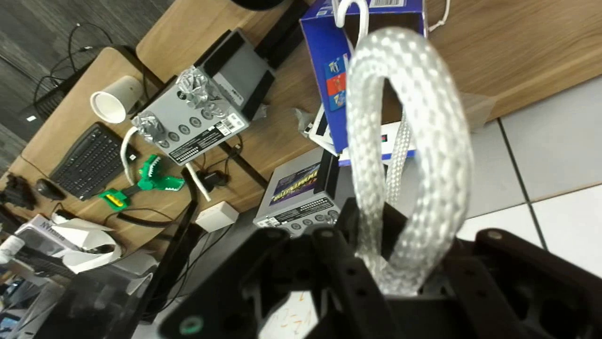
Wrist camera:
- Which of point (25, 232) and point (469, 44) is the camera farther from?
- Point (25, 232)
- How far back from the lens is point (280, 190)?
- 0.897 metres
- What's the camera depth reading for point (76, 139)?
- 1.121 metres
